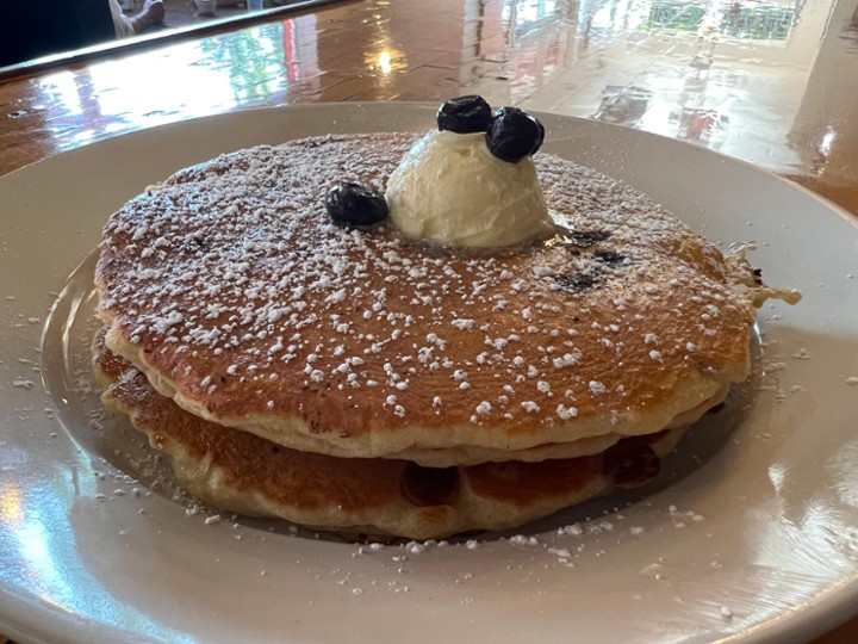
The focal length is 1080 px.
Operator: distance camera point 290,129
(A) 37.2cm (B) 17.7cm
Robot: (A) 37.2cm
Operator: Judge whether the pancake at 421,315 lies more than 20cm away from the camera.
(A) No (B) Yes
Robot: (B) Yes
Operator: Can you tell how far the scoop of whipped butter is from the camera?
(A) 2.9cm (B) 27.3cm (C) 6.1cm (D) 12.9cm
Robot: (B) 27.3cm
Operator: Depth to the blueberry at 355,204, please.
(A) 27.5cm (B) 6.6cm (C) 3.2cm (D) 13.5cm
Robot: (A) 27.5cm
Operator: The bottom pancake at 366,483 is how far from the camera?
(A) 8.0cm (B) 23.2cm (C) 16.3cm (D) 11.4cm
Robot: (B) 23.2cm
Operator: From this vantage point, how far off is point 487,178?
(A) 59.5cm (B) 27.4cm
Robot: (B) 27.4cm
